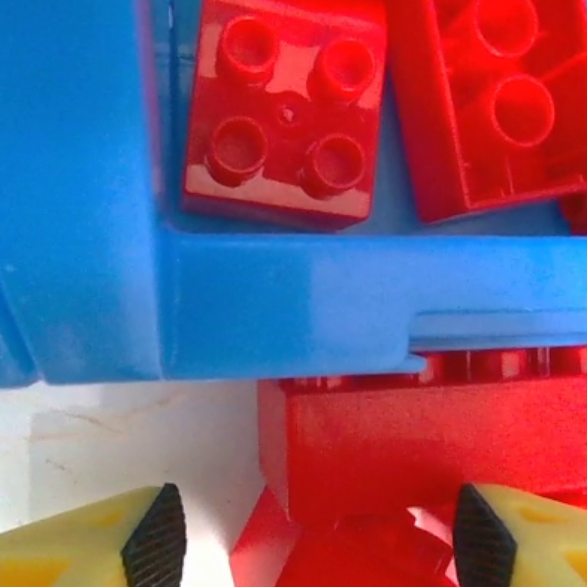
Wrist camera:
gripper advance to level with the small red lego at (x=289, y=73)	34 millimetres
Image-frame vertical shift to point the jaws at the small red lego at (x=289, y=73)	up
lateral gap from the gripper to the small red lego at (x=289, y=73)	5 millimetres left
